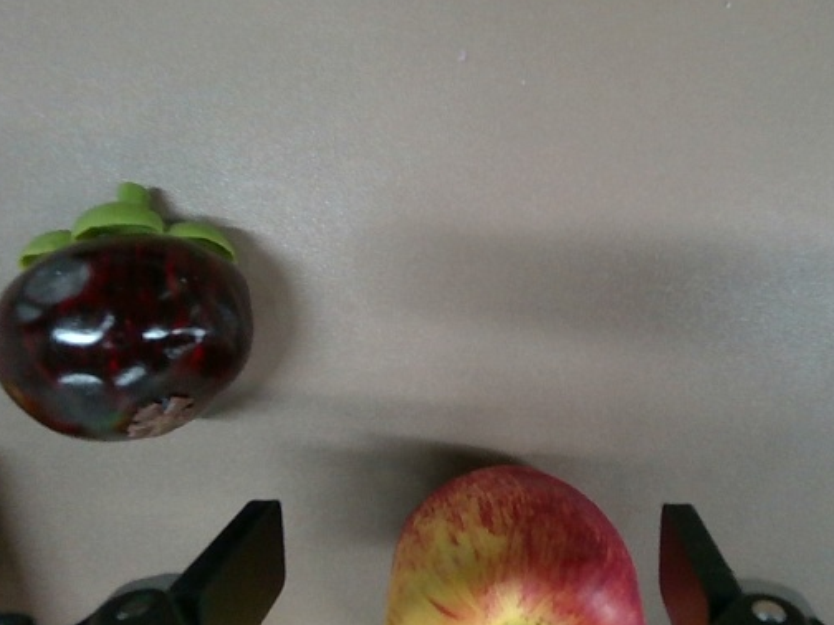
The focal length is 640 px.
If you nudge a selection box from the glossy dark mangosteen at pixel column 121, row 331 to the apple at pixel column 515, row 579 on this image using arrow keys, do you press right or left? Right
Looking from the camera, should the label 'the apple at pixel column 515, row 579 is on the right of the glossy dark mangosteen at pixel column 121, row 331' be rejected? No
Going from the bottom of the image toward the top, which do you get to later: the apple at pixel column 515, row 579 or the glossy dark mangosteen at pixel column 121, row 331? The glossy dark mangosteen
